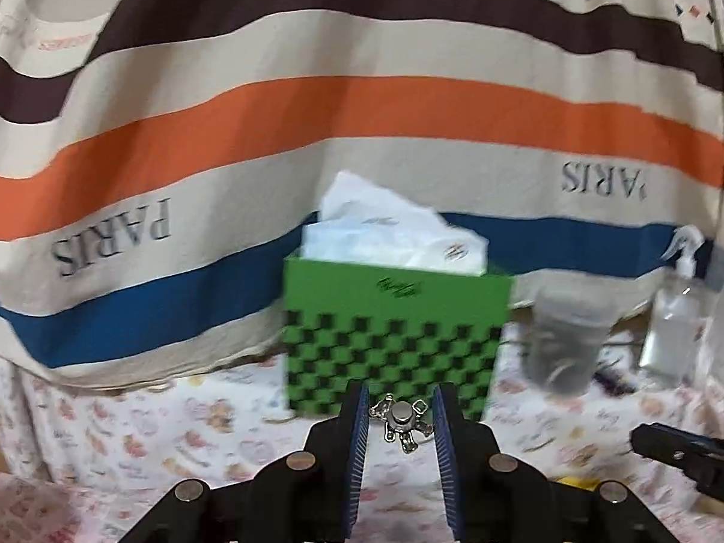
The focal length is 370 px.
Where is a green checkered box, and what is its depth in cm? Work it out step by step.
Location: (399, 330)
Opposite edges: (284, 332), (496, 352)
Span in pixels = √((496 - 284)² + (352 - 332)²) = 213 px
Physical span ≈ 16.7 cm
Depth = focal length × physical span / span in pixels = 370 × 16.7 / 213 = 29.0 cm
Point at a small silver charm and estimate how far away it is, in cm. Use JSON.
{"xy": [399, 417], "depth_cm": 12.9}
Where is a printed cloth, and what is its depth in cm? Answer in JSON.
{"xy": [156, 78], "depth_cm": 21.4}
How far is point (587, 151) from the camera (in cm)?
35.6
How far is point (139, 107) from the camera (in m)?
0.215
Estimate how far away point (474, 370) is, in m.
0.290
